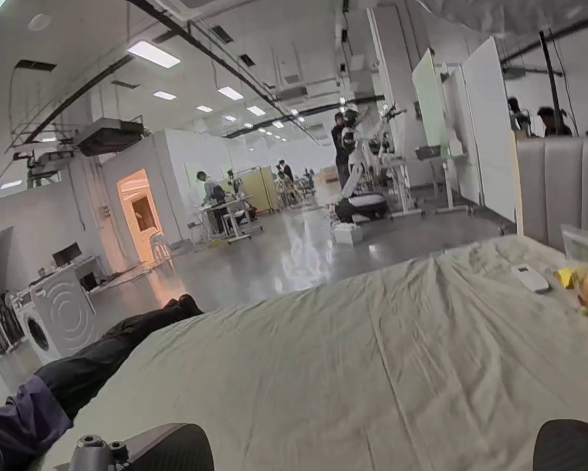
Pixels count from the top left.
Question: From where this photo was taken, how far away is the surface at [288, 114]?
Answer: Maybe 727.2 cm.

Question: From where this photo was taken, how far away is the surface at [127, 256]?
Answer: Maybe 707.7 cm.

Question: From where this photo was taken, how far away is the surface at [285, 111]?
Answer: Maybe 734.4 cm.

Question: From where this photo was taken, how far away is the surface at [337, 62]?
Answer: Maybe 691.3 cm.

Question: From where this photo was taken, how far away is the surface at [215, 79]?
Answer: Maybe 675.8 cm.

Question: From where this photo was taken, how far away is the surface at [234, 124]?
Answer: Maybe 762.0 cm.

